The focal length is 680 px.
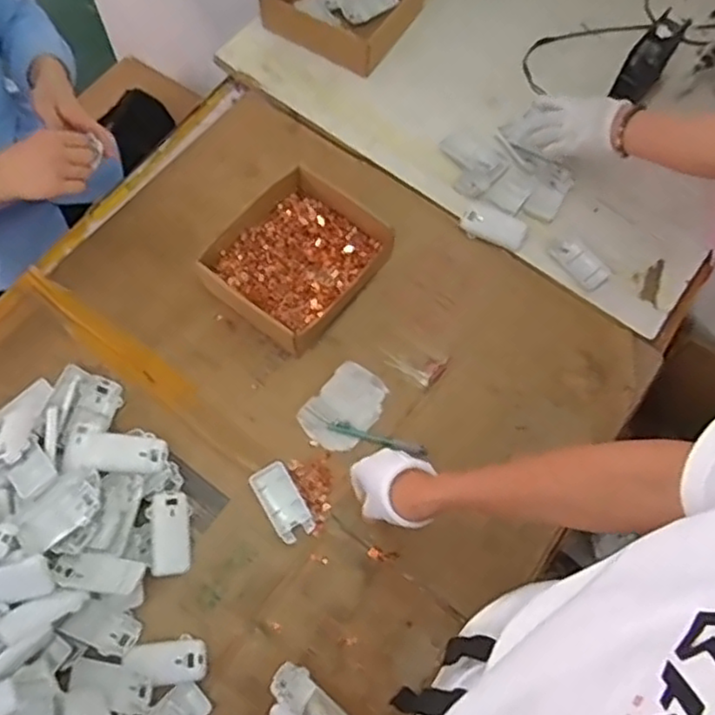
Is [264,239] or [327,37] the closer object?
[264,239]

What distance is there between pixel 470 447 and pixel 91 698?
0.506 meters

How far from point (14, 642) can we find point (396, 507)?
39.9cm

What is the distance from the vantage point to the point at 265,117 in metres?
1.022

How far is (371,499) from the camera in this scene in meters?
0.708

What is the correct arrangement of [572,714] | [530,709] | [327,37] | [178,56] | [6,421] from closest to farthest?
1. [572,714]
2. [530,709]
3. [6,421]
4. [327,37]
5. [178,56]

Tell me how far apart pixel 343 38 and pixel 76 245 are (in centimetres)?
48.9

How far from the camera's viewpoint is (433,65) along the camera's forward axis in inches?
41.70

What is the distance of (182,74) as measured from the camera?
1437 mm

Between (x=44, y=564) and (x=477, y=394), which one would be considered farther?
(x=477, y=394)

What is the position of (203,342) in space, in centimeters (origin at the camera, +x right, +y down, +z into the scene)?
(-19.9, -2.0, 88.0)

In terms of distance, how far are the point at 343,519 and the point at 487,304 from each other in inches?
13.49

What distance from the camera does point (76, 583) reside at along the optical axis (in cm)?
72.7

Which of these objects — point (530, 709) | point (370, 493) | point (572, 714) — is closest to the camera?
point (572, 714)

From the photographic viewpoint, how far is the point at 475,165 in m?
0.974

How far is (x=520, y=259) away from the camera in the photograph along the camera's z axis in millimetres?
935

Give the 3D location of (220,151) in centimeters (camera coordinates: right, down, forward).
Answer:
(-20.0, -30.1, 99.1)

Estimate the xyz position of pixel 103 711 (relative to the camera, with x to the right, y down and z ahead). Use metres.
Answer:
(-0.264, 0.367, 0.703)

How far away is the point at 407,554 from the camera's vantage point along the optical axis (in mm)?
794

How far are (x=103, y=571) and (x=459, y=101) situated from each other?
81.9cm

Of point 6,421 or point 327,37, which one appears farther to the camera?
point 327,37

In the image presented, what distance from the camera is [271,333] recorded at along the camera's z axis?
876 millimetres

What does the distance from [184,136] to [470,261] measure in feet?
1.533
